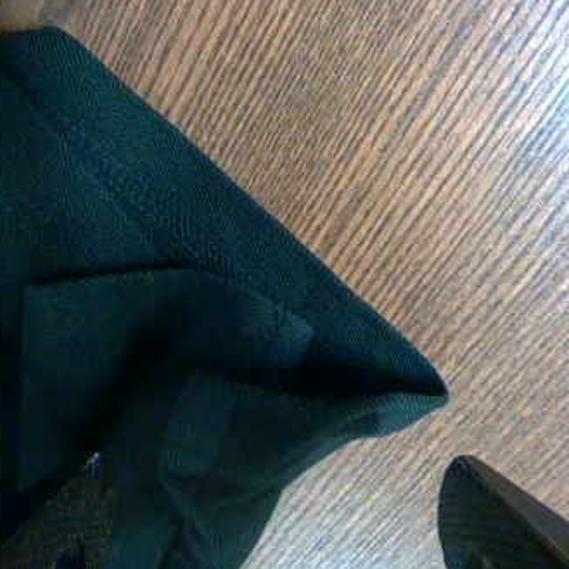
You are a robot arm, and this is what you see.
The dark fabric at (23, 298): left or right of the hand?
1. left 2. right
1
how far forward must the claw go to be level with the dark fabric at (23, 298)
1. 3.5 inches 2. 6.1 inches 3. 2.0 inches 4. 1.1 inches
3
